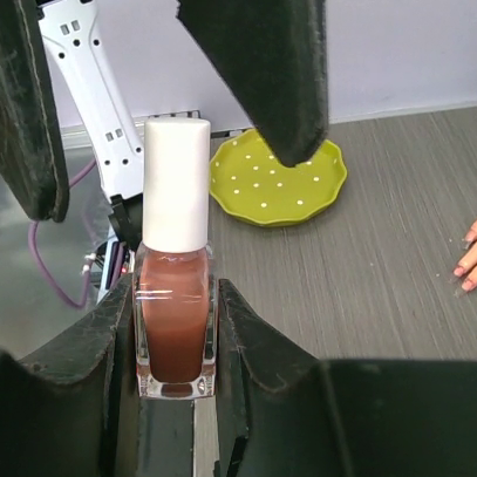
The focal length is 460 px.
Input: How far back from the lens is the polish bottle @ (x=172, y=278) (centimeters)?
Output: 10.6cm
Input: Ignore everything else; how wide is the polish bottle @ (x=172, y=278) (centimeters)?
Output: 1.8cm
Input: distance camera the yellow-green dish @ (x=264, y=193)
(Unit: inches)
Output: 25.5in
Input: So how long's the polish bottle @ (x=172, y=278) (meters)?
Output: 0.068m
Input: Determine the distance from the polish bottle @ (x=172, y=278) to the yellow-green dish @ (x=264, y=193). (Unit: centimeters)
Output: 55.6cm
